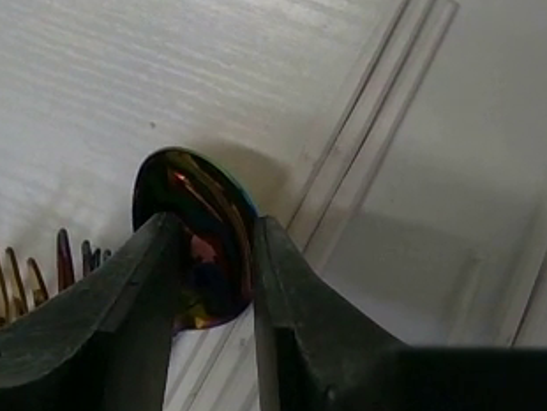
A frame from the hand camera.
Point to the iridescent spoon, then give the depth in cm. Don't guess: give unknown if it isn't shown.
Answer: [194, 216], 16.7 centimeters
